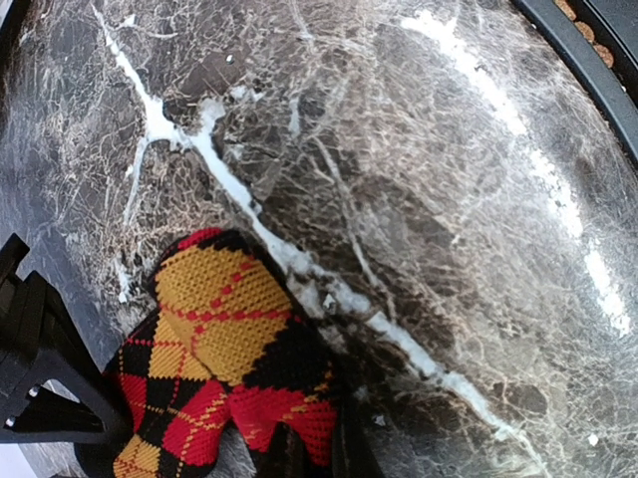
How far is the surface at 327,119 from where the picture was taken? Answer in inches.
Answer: 3.5in
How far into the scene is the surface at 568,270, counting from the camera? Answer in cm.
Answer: 6.9cm
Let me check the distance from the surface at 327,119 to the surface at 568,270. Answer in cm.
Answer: 7.5cm
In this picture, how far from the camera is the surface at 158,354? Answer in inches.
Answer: 4.6in
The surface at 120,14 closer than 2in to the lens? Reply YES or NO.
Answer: NO
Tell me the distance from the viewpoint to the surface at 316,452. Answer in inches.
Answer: 2.9in
